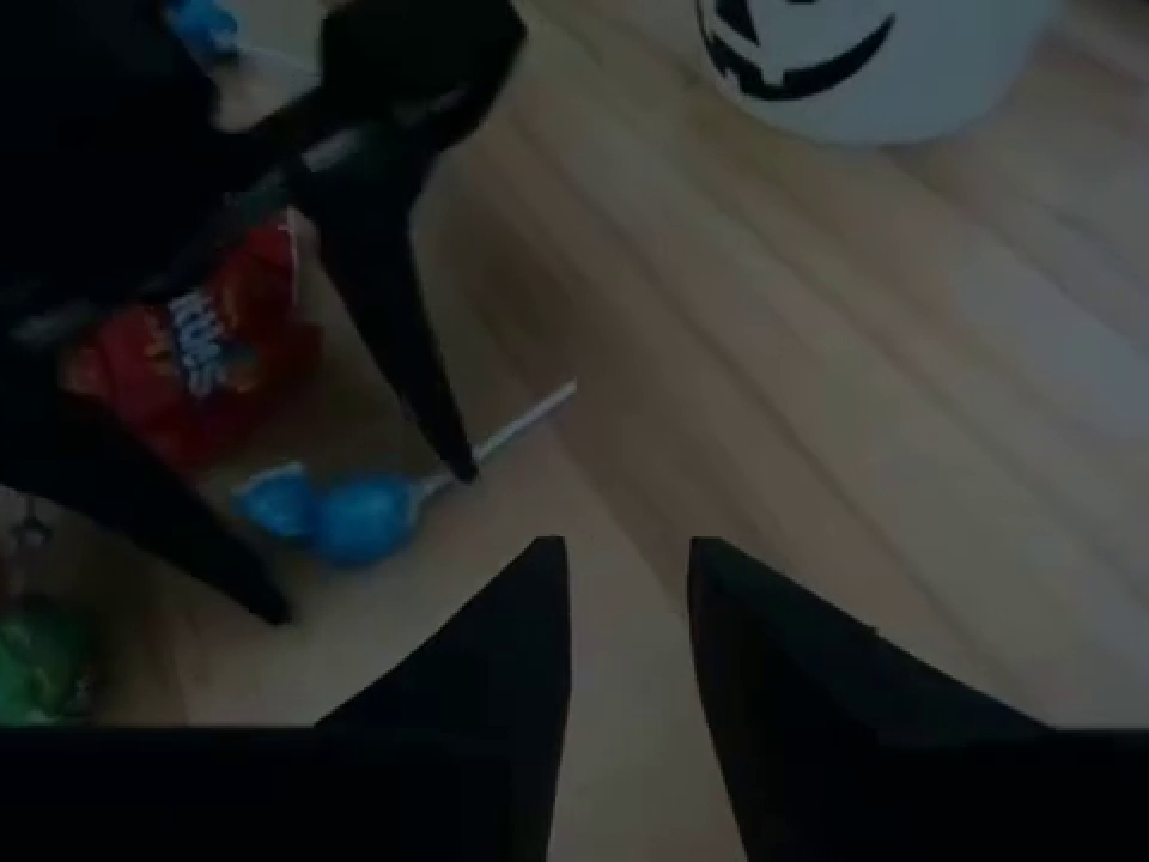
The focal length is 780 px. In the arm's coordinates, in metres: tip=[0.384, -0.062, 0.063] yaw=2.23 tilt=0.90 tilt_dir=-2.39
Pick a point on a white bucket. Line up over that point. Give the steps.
White bucket: at (850, 70)
Going straight down, the gripper lands at: (646, 691)
Gap right in the picture ≈ 0.068 m
Gap up in the picture ≈ 0.170 m
Picture right, in the arm's axes = (cos(yaw), sin(yaw)) = (cos(2.23), sin(2.23)) = (-0.612, 0.790)
Picture up, in the arm's axes = (-sin(yaw), cos(yaw)) = (-0.790, -0.612)
Move = gap right × picture right + gap up × picture up = 0.068 × (-0.612, 0.790) + 0.170 × (-0.790, -0.612) = (-0.176, -0.050) m
Goal = tip + move = (0.384, -0.062) + (-0.176, -0.050) = (0.208, -0.112) m
Distance to move = √((-0.176)² + (-0.050)²) = 0.183 m
Lined up to begin with (within 0.02 m)? 0.183 ≥ 0.02, so no
